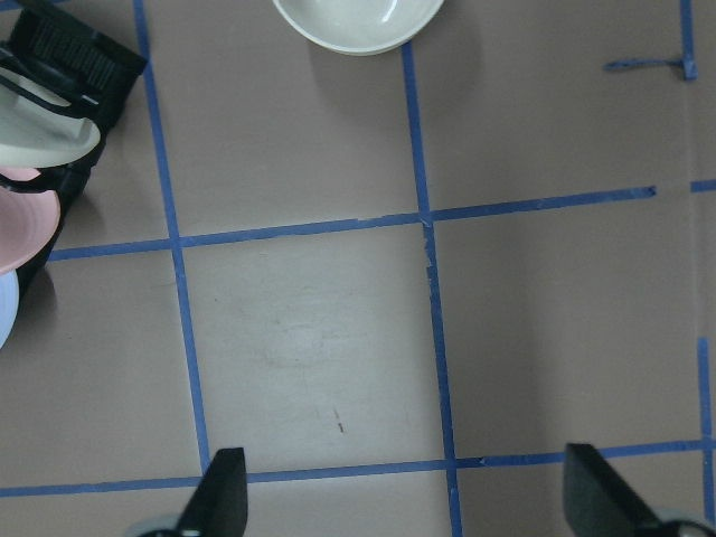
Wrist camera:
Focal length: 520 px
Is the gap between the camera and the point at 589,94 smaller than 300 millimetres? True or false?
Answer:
false
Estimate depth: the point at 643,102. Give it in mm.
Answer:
roughly 458 millimetres
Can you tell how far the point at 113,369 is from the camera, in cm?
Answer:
roughly 51.3 centimetres
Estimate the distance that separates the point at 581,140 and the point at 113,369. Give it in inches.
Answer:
roughly 19.4 inches
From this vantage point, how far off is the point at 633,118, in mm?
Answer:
roughly 460 millimetres
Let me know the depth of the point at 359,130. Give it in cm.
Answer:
roughly 47.6 centimetres
